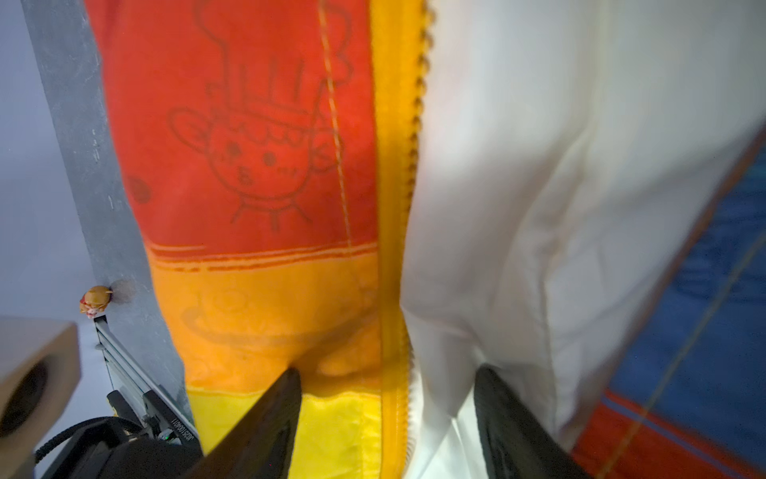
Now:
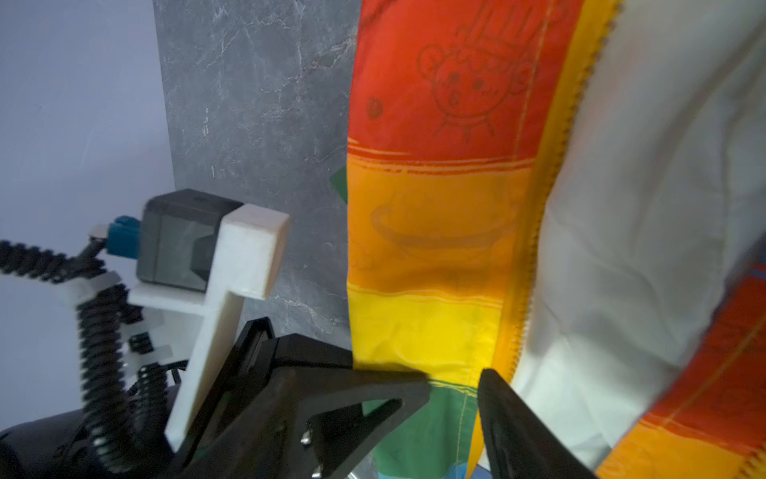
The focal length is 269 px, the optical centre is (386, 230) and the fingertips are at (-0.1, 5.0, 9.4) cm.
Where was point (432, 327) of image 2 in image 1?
[305, 432]
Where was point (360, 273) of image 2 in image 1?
[198, 377]
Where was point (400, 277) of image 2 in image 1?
[249, 377]
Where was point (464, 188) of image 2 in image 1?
[294, 280]
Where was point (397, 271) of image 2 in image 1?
[243, 371]
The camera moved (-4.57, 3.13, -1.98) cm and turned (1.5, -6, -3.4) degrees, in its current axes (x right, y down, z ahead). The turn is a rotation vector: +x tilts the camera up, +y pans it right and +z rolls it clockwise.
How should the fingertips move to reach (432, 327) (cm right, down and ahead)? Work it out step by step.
Same point in image 1: (305, 432)
Lens distortion: small
With the camera's turn undone = (305, 432) rotated by (-1.5, 6, 3.4) degrees = (322, 433)
Parallax in x = 322 − 432 = -110 px
Pixels from centre = 322 − 386 = -64 px
Depth = (focal length × move right − pixels from centre × move ahead) ÷ parallax = (269 × (-4.57) − (-64) × (-1.98)) ÷ (-110) = (-1229.33 − 126.72) ÷ (-110) = -1356.05 ÷ (-110) = 12.3 cm
Right of the camera ≈ 2.1 cm
Down from the camera ≈ 4.2 cm
Offset = (right, down, depth) − fingertips = (2.1, 4.2, 12.3) − (-0.1, 5.0, 9.4) = (2.2, -0.8, 2.9) cm
Between the fingers? no
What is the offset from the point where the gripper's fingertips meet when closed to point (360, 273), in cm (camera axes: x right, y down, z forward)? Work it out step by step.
Same point in image 1: (198, 377)
Lens distortion: small
With the camera's turn undone = (198, 377) rotated by (-1.5, 6, 3.4) degrees = (227, 366)
Parallax in x = 227 − 360 = -133 px
Pixels from centre = 227 − 386 = -159 px
Depth = (focal length × move right − pixels from centre × move ahead) ÷ parallax = (269 × (-4.57) − (-159) × (-1.98)) ÷ (-133) = (-1229.33 − 314.82) ÷ (-133) = -1544.15 ÷ (-133) = 11.6 cm
Right of the camera ≈ -1.2 cm
Down from the camera ≈ 1.7 cm
Offset = (right, down, depth) − fingertips = (-1.2, 1.7, 11.6) − (-0.1, 5.0, 9.4) = (-1.1, -3.3, 2.2) cm
Between the fingers? no
